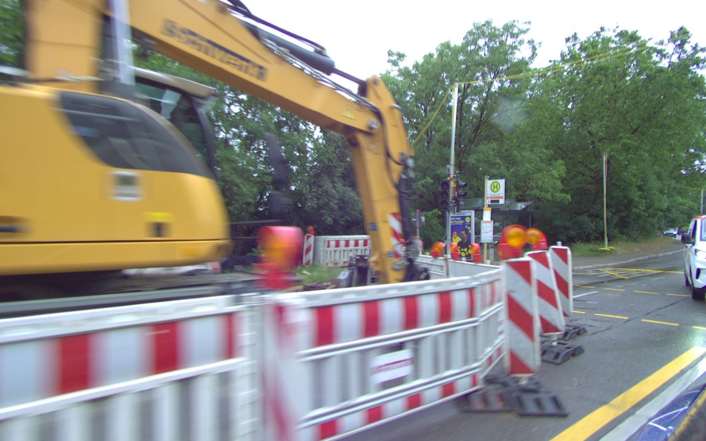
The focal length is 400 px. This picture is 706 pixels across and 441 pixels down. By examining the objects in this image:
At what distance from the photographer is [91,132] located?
8.39ft

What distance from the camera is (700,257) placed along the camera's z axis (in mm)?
9052

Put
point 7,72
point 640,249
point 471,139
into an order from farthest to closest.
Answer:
point 640,249
point 471,139
point 7,72

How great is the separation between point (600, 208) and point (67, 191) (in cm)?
3272

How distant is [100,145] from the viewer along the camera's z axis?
2749 mm

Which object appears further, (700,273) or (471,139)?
(471,139)

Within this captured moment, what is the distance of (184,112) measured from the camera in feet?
14.1

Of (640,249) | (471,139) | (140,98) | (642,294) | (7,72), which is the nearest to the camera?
(7,72)

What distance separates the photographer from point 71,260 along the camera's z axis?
2.44 m

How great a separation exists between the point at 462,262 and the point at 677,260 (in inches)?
812

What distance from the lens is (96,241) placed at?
8.29 feet

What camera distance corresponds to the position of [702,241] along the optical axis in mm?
9312

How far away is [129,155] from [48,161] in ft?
1.57

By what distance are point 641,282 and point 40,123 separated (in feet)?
48.4

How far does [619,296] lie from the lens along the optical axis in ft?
31.1

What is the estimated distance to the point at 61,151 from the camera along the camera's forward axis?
2.44 metres

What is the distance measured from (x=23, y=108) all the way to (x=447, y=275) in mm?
6766

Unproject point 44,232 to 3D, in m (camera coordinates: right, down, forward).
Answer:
(-1.87, 0.07, 2.38)

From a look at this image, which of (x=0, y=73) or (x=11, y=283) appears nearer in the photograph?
(x=0, y=73)

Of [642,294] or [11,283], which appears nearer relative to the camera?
[11,283]

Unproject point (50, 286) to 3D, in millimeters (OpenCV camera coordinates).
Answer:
(-2302, 480, 2981)

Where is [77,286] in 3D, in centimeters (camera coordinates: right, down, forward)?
(-217, 50, 309)

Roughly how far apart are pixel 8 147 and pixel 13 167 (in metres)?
0.12
